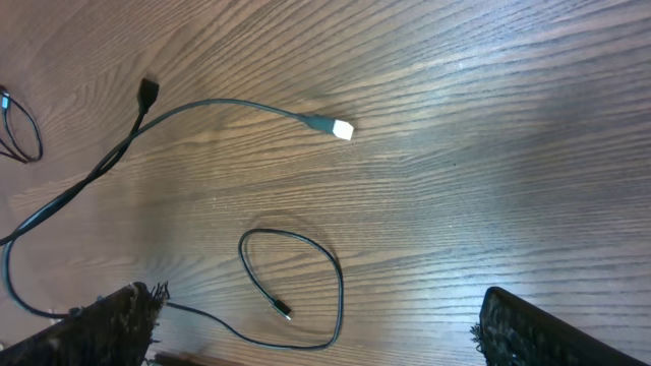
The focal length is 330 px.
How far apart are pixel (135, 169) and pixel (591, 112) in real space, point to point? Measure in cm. About 54 centimetres
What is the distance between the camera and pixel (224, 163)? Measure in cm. About 40 centimetres
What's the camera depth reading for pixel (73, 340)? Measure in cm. About 6 centimetres
